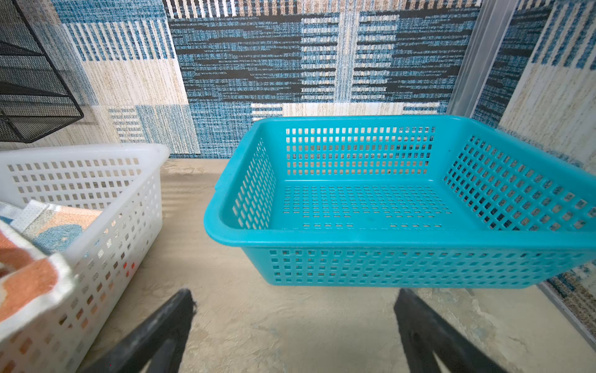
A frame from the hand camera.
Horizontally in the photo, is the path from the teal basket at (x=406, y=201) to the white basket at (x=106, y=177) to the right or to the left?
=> Left.
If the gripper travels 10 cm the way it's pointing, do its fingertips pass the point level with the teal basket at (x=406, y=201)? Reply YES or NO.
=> NO.
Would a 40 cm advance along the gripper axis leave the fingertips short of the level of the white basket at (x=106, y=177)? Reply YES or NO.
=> NO.
